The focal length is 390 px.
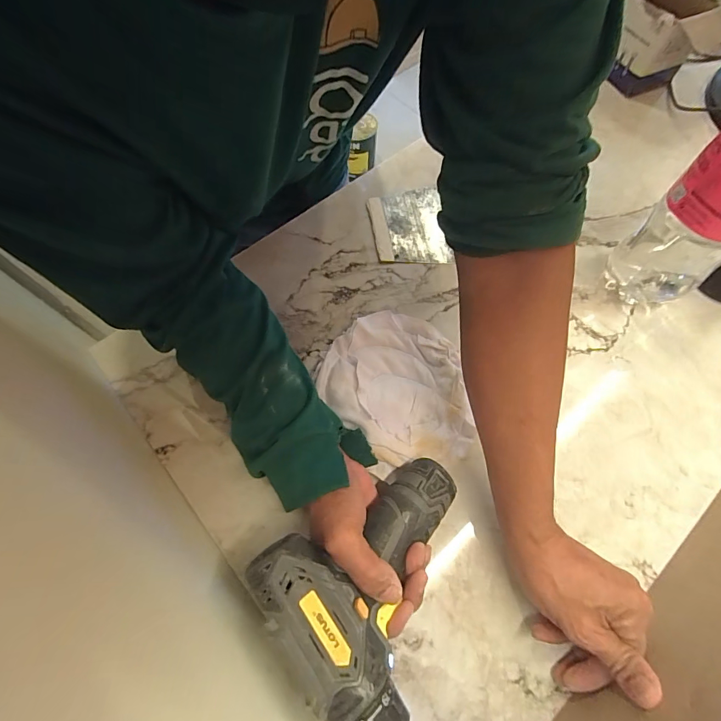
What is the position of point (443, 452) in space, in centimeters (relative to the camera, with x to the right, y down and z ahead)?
(8.5, 9.4, 40.4)

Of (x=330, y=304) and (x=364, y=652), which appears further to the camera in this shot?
(x=330, y=304)

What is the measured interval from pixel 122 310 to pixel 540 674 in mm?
477

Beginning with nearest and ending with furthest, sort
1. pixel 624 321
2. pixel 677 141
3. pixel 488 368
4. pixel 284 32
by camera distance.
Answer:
pixel 284 32
pixel 488 368
pixel 624 321
pixel 677 141

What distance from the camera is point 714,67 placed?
65.7 centimetres

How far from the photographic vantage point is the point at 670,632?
310 millimetres

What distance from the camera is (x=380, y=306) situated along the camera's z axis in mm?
482

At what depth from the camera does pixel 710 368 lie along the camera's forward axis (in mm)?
457

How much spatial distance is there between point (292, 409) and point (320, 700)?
203 millimetres

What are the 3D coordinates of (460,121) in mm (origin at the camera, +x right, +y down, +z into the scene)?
(62, -149, 245)

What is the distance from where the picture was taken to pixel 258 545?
0.377 m

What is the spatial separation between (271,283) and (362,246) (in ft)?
0.423

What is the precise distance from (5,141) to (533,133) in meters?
0.296

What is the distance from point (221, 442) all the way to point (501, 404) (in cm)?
28.1

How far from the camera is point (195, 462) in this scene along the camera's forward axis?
1.325 feet

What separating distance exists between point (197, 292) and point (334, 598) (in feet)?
0.878

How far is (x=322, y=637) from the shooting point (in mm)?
262

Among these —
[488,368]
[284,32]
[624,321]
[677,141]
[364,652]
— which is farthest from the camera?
[677,141]

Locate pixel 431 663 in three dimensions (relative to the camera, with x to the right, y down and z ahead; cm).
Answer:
(6.1, 26.2, 34.1)

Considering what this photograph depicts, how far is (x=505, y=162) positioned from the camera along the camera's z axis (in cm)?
23.4

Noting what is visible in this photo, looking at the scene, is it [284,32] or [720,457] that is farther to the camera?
[720,457]

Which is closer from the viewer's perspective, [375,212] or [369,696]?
[369,696]

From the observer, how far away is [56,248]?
11.07 inches
